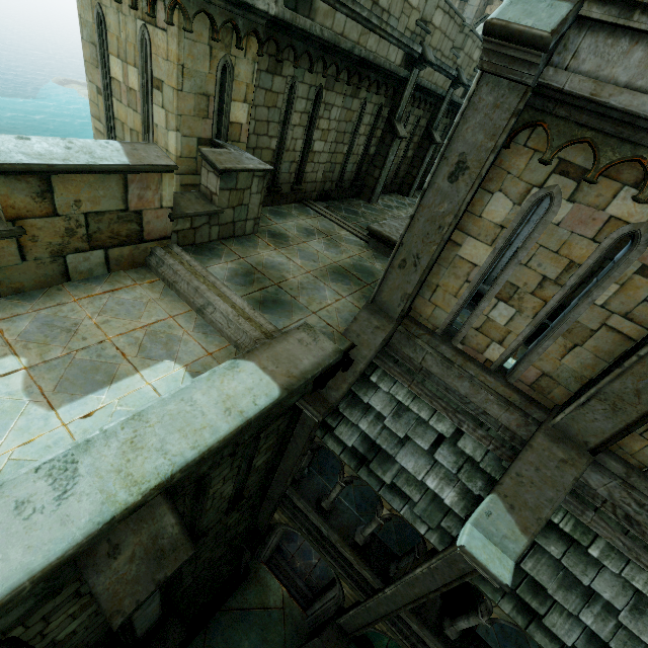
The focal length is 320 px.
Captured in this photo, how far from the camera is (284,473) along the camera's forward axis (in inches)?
286

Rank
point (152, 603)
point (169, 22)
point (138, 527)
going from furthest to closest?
point (169, 22), point (152, 603), point (138, 527)

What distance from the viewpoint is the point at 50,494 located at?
99.5 inches

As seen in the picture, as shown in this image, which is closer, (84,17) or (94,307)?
(94,307)

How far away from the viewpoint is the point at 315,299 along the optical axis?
20.7 ft

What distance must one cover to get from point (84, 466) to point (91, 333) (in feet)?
7.77

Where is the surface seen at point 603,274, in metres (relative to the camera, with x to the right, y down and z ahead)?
(3.38, -0.59, 3.91)

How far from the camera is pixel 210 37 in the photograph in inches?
223

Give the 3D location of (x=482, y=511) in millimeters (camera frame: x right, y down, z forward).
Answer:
(2235, 2649, 4570)

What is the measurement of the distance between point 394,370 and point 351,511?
12.8 feet

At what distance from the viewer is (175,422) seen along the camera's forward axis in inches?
128

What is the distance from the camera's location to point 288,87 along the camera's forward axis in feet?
24.3

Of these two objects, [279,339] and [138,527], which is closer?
[138,527]

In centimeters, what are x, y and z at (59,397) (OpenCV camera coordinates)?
(-303, 84, 371)

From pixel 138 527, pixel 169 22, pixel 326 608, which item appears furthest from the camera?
pixel 326 608

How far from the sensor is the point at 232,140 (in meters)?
7.14

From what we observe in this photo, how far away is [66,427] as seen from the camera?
348cm

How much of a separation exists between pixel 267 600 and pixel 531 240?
12.7m

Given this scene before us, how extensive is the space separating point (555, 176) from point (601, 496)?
4531 mm

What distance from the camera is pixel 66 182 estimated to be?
4.30m

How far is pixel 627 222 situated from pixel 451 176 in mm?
1994

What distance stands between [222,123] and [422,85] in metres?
8.08

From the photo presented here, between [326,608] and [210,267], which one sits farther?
[326,608]
